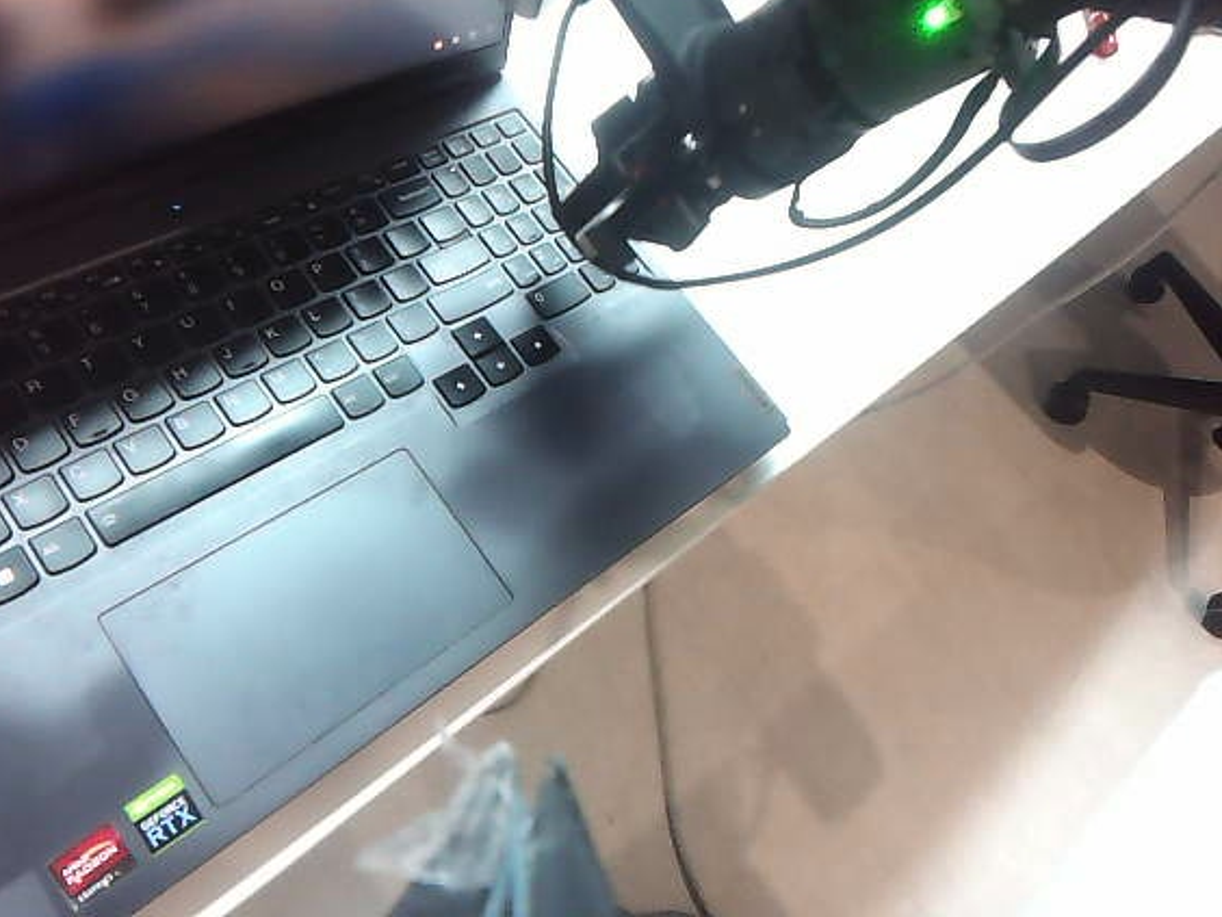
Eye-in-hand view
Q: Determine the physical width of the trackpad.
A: 7.4cm.
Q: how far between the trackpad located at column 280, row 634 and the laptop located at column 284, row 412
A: 8.6cm.
